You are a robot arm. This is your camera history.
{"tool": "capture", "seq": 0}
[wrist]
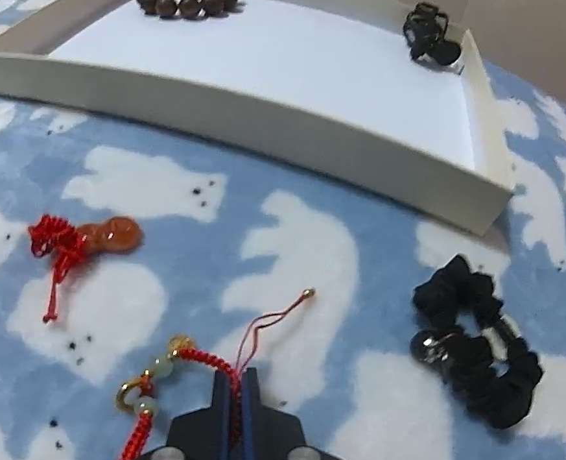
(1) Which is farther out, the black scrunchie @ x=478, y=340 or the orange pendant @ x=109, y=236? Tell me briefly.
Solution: The orange pendant is the more distant one.
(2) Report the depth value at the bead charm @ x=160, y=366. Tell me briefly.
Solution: Estimated at 12.2 centimeters.
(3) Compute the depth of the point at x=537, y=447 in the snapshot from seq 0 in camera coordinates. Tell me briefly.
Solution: I'd estimate 12.6 centimeters.
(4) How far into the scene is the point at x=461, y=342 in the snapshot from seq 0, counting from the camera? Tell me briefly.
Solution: 13.1 centimeters from the camera.
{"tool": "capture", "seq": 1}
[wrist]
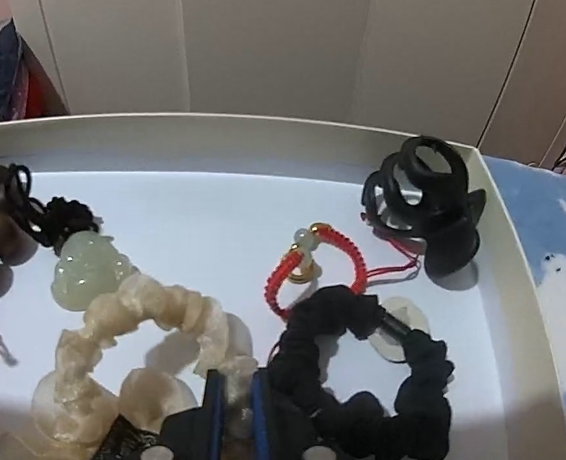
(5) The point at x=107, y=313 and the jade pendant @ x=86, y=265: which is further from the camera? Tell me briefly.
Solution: I think the jade pendant @ x=86, y=265.
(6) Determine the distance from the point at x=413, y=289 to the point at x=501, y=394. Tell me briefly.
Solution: Looks like 5.8 centimeters.
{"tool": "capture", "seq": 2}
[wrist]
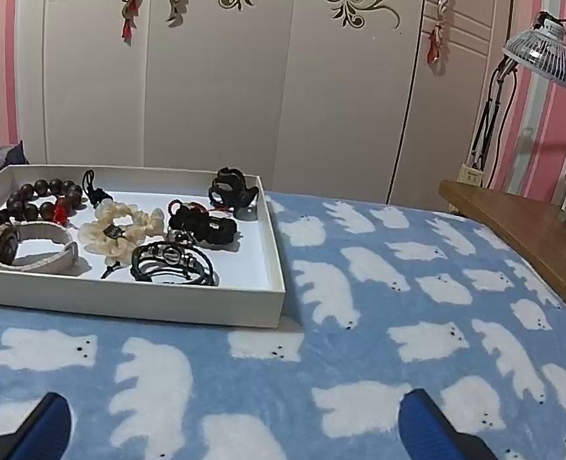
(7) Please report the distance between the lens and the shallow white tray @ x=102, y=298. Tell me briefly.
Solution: Depth: 25.8 centimeters.
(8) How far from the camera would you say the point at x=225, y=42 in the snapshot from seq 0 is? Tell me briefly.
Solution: 27.2 centimeters, roughly.
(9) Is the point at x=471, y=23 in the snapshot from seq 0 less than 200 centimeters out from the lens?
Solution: yes
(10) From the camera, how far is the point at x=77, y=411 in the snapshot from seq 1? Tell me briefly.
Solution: Maybe 8.7 centimeters.
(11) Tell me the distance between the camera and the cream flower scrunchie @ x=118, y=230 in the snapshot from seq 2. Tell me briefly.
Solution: It's roughly 34.2 centimeters from the lens.
